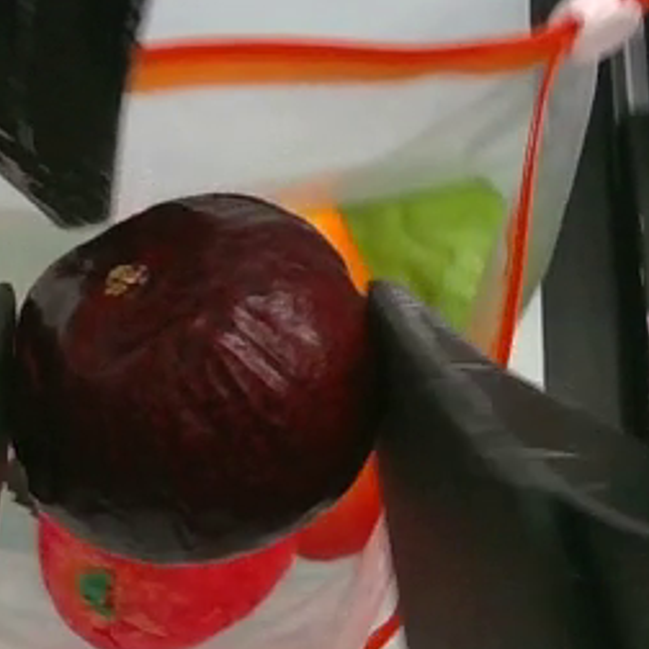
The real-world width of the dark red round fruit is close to 4.6cm.
